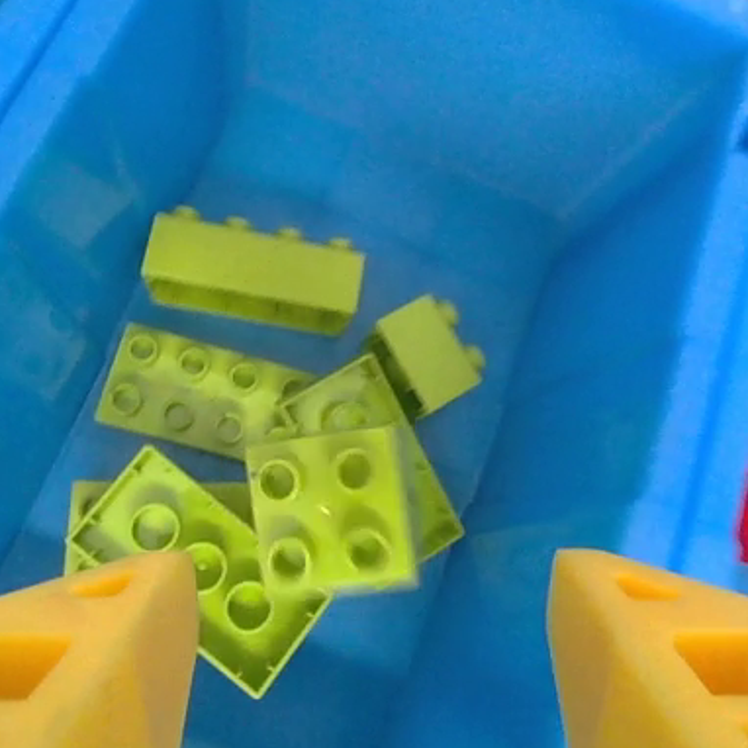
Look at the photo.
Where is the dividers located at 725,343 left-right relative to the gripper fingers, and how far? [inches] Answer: right by 2.9
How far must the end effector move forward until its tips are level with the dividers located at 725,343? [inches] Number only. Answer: 2.8
